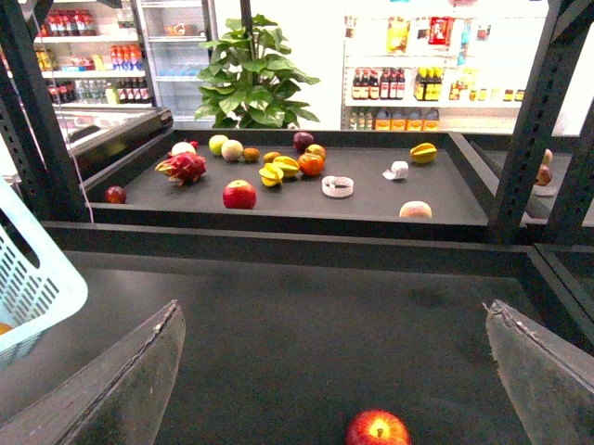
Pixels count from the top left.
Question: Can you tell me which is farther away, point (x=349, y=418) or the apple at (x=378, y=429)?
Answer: Point (x=349, y=418)

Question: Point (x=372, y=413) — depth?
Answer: Approximately 45.7 centimetres

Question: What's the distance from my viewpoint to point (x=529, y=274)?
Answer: Approximately 71.8 centimetres

